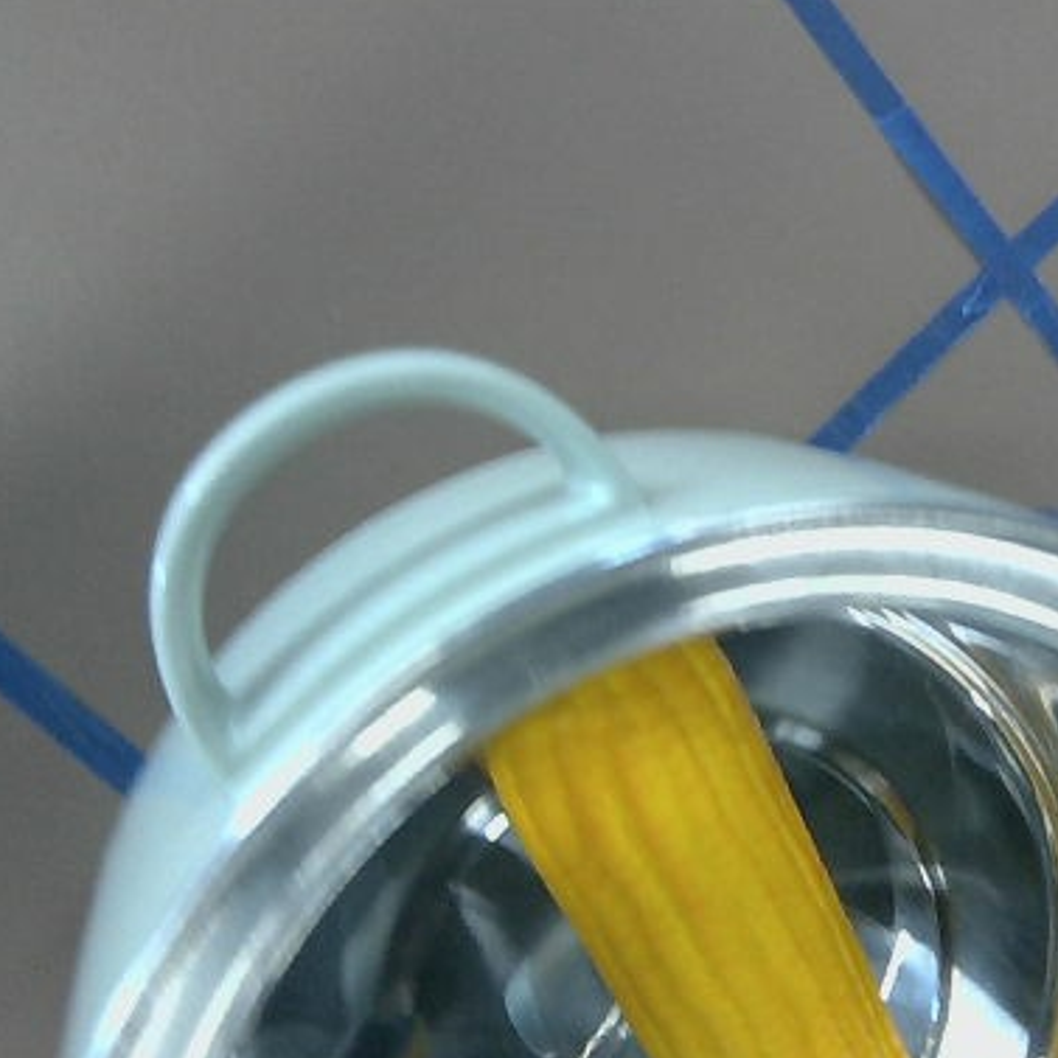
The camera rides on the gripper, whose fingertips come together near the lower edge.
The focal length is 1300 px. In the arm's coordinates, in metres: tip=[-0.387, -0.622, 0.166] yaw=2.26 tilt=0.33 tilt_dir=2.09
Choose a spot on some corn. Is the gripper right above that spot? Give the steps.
Corn: at (644, 795)
Spot straight below the gripper: (654, 845)
Gap right in the picture ≈ -0.001 m
Gap up in the picture ≈ 0.010 m
Picture right, in the arm's axes = (cos(yaw), sin(yaw)) = (cos(2.26), sin(2.26)) = (-0.636, 0.772)
Picture up, in the arm's axes = (-sin(yaw), cos(yaw)) = (-0.772, -0.636)
Move = gap right · picture right + gap up · picture up = -0.001 · (-0.636, 0.772) + 0.010 · (-0.772, -0.636) = (-0.007, -0.007) m
New position = tip + move = (-0.387, -0.622) + (-0.007, -0.007) = (-0.394, -0.629) m
Length of the move = √((-0.007)² + (-0.007)²) = 0.010 m
Lined up (within 0.02 m)? 0.010 < 0.02, so yes
